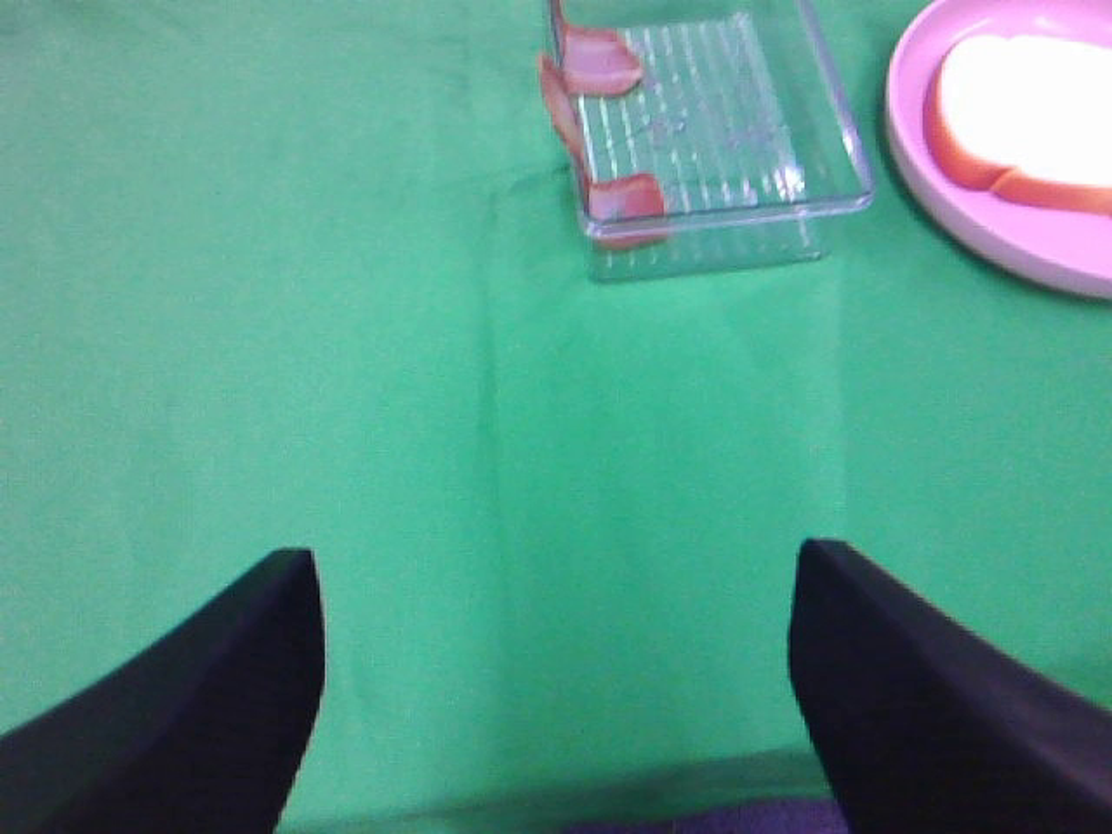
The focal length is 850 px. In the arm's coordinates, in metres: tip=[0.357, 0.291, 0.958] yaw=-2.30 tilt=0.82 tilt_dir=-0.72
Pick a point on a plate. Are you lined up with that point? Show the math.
Plate: at (1052, 247)
Going straight down, the gripper lands at: (537, 731)
Error right in the picture ≈ 0.248 m
Error up in the picture ≈ 0.223 m
Picture right, in the arm's axes = (cos(yaw), sin(yaw)) = (cos(-2.30), sin(-2.30)) = (-0.666, -0.746)
Picture up, in the arm's axes = (-sin(yaw), cos(yaw)) = (0.746, -0.666)
Move = error right · picture right + error up · picture up = 0.248 · (-0.666, -0.746) + 0.223 · (0.746, -0.666) = (0.001, -0.334) m
New position = tip + move = (0.357, 0.291) + (0.001, -0.334) = (0.358, -0.043) m
Length of the move = √(0.001² + (-0.334)²) = 0.334 m
Lined up (within 0.02 m)? 0.334 ≥ 0.02, so no
